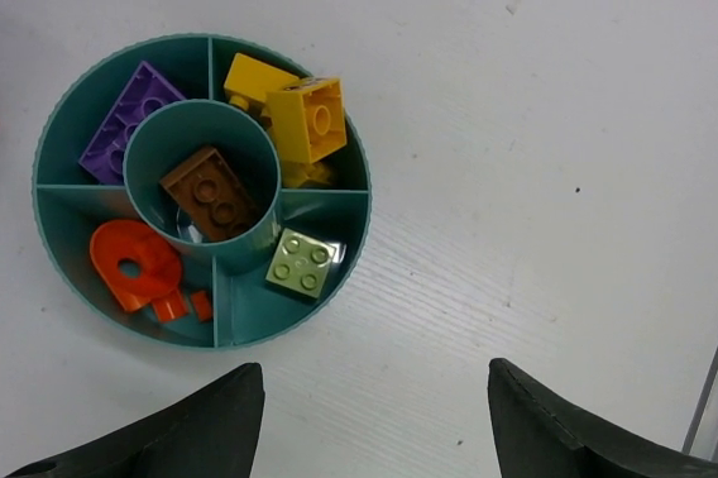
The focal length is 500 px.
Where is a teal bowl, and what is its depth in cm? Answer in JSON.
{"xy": [254, 310], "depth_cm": 29.6}
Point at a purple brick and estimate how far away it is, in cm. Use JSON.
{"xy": [147, 91], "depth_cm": 23.5}
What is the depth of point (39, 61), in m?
0.304
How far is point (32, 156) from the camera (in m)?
0.300
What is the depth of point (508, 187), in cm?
36.6
